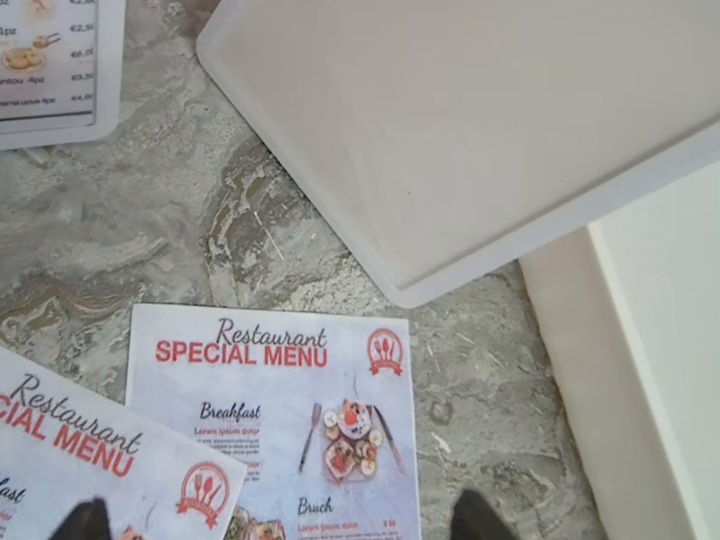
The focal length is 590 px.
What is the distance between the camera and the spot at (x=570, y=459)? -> 347 mm from the camera.
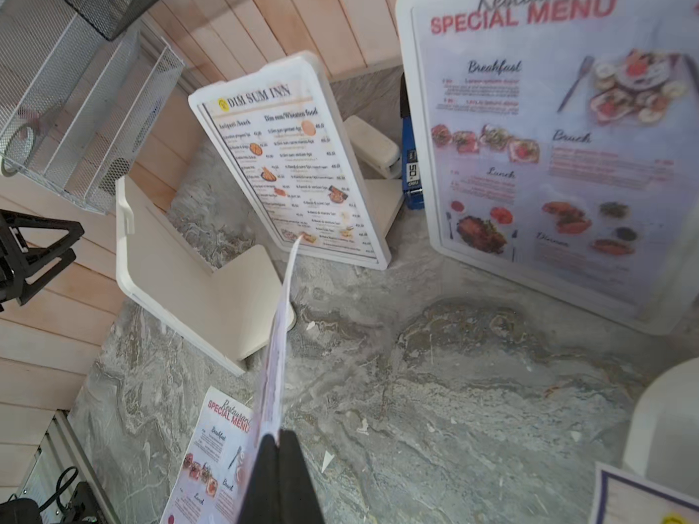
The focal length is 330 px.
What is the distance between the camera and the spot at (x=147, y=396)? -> 492 mm from the camera.
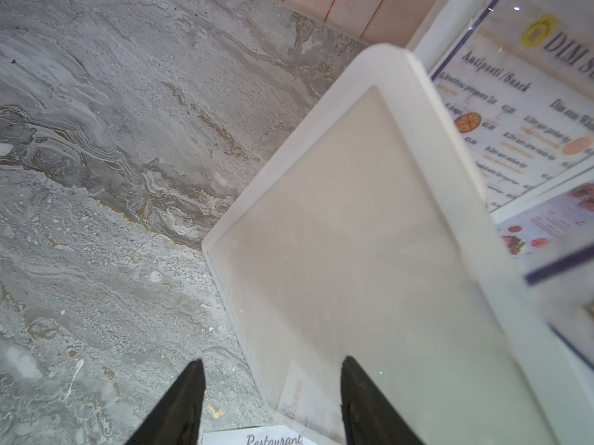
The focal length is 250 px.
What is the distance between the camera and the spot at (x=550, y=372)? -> 74 mm from the camera.
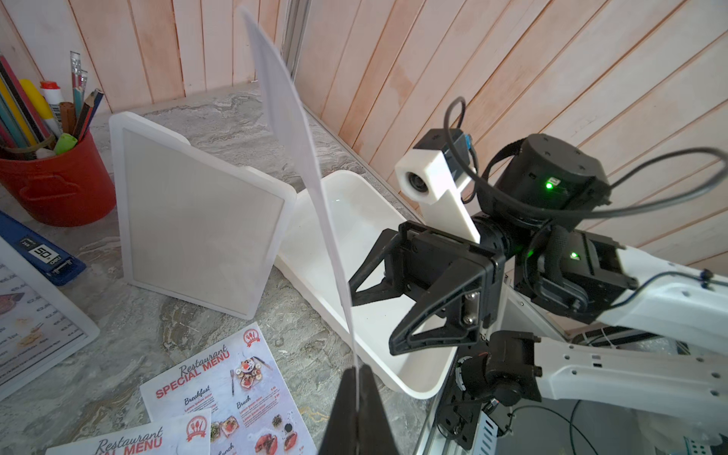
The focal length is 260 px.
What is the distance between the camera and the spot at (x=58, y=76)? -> 365 mm from the camera.
